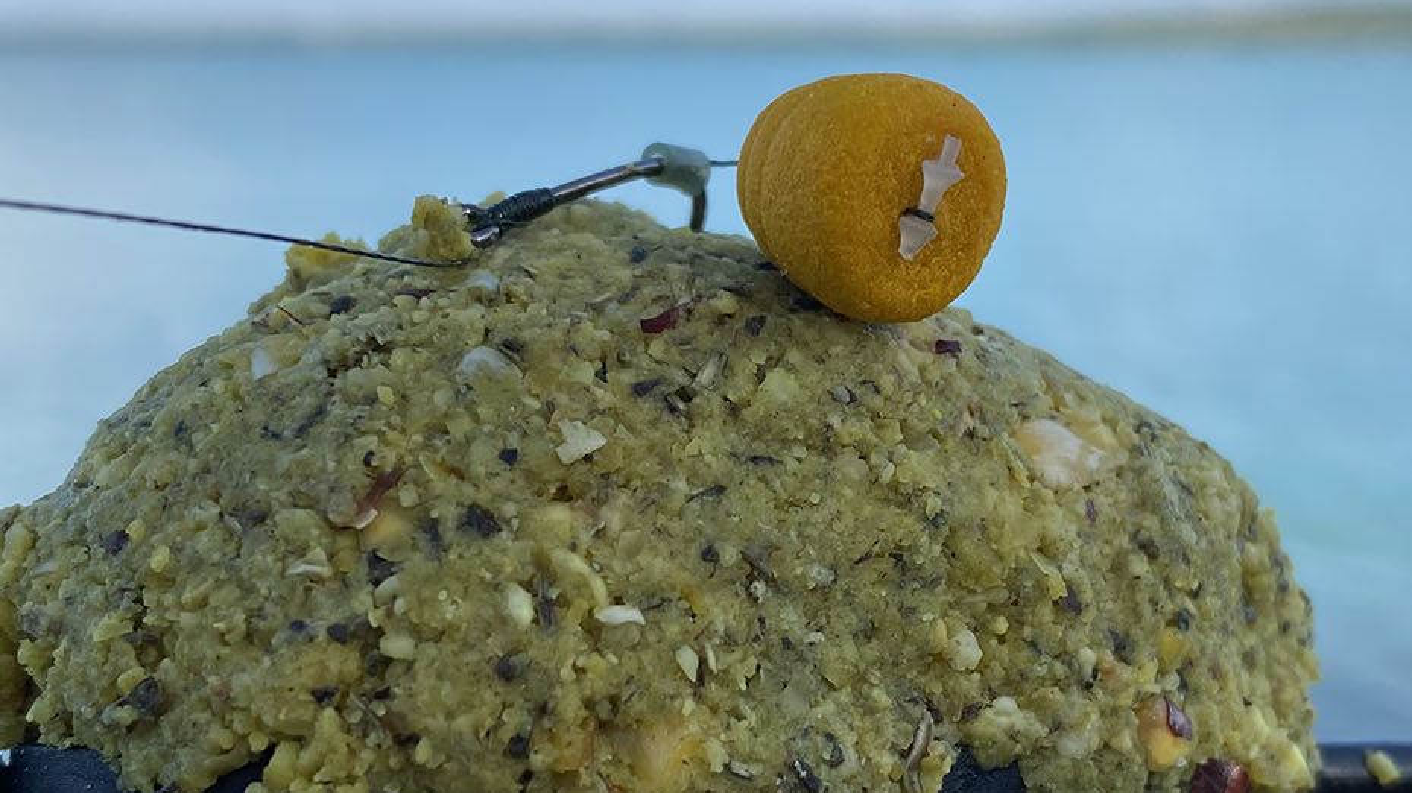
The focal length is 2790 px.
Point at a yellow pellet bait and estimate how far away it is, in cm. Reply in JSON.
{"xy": [874, 192], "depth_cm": 12.7}
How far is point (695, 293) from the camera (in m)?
0.13
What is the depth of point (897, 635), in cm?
12.8
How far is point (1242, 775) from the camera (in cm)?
13.6
